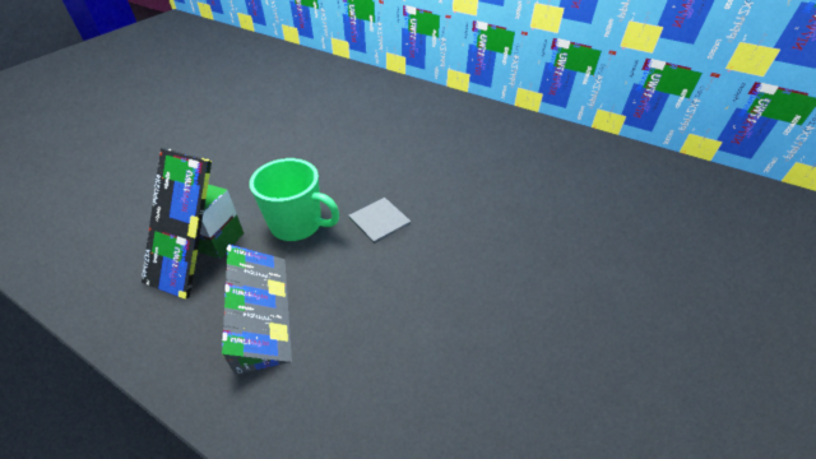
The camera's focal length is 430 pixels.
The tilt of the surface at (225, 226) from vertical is 0°.
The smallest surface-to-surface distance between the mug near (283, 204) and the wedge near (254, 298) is 0.033 m.
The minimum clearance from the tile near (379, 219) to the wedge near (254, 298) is 0.109 m.
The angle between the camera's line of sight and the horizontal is 46°.
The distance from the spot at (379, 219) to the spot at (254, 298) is 0.202 m.
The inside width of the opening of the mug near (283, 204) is 0.078 m.
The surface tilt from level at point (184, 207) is 51°.
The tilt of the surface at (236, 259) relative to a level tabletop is 37°.
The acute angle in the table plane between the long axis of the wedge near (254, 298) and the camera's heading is 14°.
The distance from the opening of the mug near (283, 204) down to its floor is 0.076 m.
